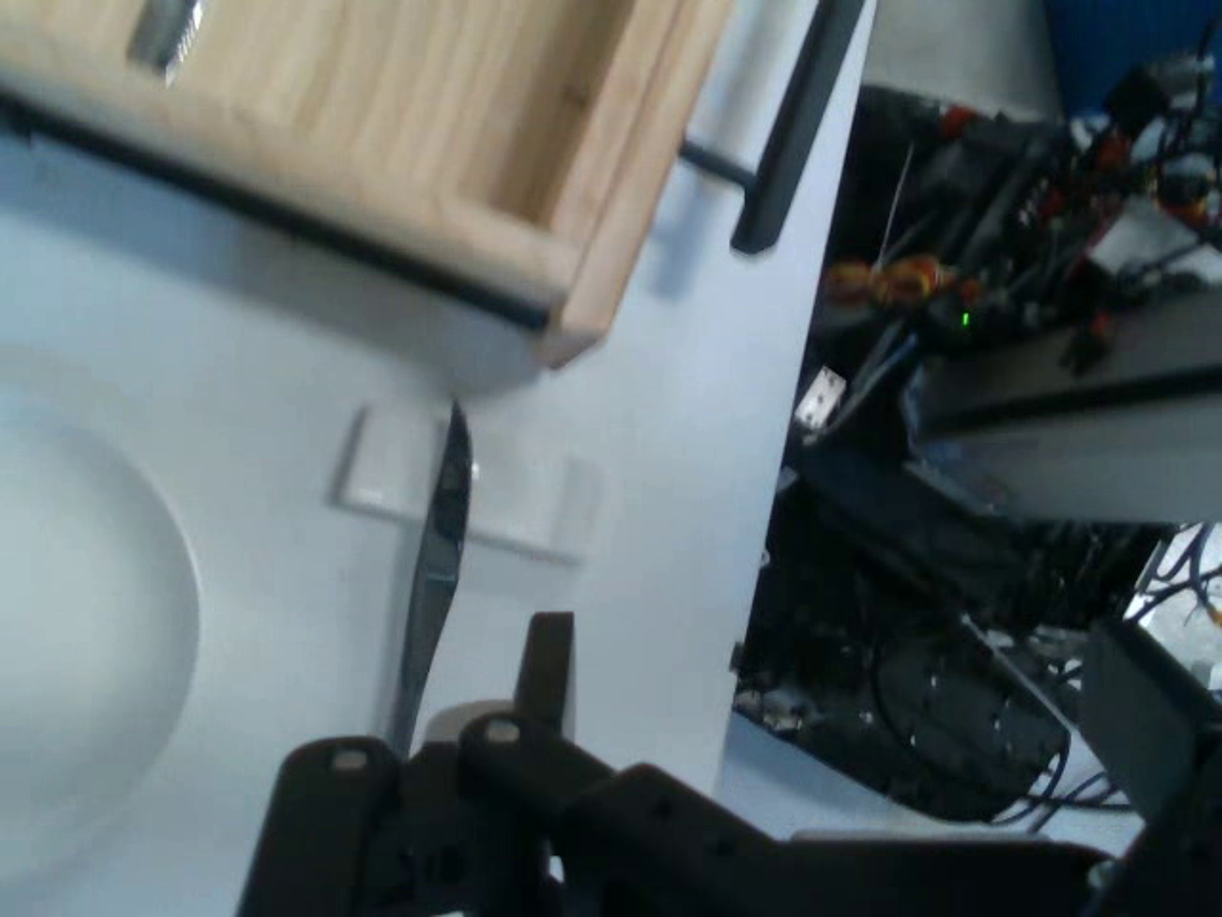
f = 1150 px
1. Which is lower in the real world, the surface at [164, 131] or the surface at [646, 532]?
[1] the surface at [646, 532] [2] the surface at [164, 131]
1
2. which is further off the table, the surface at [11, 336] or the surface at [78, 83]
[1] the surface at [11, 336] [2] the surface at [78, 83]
2
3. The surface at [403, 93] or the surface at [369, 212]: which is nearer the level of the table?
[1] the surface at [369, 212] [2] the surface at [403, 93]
2
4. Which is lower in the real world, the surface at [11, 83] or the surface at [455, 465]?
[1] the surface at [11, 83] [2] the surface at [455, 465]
2
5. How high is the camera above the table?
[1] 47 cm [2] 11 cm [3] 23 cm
1
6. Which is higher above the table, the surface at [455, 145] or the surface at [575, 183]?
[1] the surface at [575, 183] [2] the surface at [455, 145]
1
